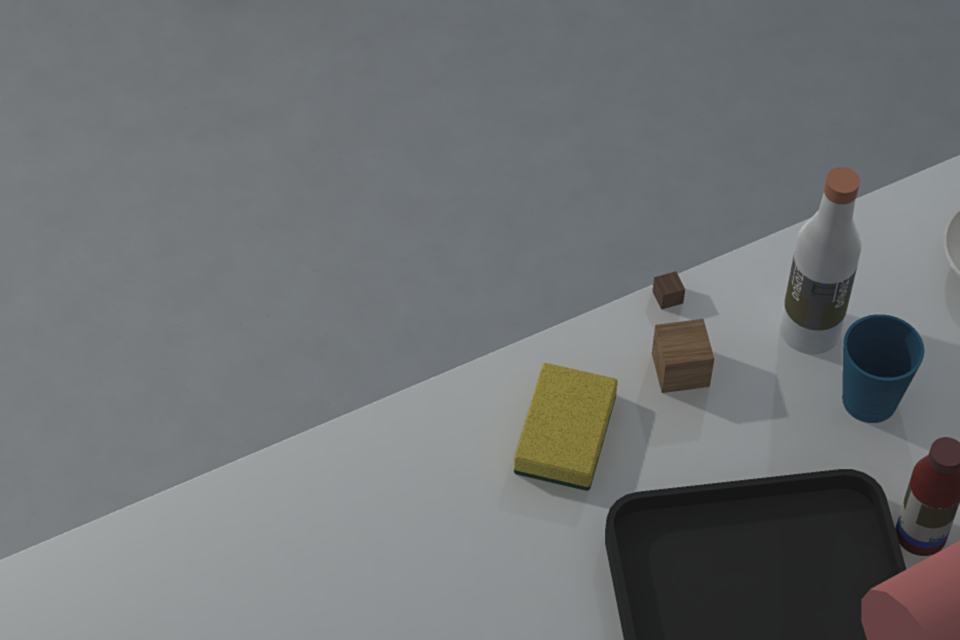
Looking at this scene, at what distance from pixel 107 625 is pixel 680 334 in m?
0.598

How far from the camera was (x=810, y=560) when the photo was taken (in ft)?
7.077

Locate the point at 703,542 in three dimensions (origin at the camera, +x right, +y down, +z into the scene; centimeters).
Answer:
(20.4, 20.3, 216.7)

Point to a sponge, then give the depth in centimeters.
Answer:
[565, 426], 220.8 centimeters

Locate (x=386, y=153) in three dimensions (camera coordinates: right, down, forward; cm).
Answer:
(-13.0, -23.2, 330.3)

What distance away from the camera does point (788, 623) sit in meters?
2.119

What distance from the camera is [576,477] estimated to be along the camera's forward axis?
7.169ft

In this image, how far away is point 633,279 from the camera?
3.182 meters

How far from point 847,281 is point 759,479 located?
20.4 centimetres

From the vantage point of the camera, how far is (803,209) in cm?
325.6

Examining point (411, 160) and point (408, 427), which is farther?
point (411, 160)

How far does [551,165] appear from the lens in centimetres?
329.5

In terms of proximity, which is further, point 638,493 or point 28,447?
point 28,447

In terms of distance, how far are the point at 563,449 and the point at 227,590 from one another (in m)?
0.334

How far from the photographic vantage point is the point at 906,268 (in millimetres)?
2357

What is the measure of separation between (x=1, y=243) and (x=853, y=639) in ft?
4.975

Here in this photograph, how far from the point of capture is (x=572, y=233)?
10.584 ft

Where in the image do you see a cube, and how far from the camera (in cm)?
(668, 290), 230.7 cm

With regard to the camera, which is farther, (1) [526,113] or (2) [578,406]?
(1) [526,113]
